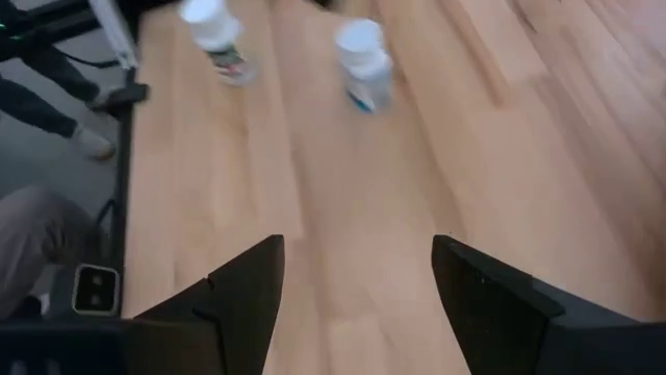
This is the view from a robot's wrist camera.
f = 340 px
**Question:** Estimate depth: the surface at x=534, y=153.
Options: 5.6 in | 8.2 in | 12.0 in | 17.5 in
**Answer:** 12.0 in

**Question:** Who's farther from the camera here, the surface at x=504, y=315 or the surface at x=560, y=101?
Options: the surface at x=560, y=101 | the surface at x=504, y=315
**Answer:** the surface at x=560, y=101

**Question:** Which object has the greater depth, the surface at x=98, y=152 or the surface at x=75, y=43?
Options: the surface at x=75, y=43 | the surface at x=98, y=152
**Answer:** the surface at x=98, y=152

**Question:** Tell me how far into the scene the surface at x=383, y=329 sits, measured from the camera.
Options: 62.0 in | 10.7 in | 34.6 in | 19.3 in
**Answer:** 10.7 in

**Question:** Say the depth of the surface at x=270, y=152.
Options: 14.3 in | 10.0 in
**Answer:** 14.3 in

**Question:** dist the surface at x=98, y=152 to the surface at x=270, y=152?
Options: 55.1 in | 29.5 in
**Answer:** 55.1 in

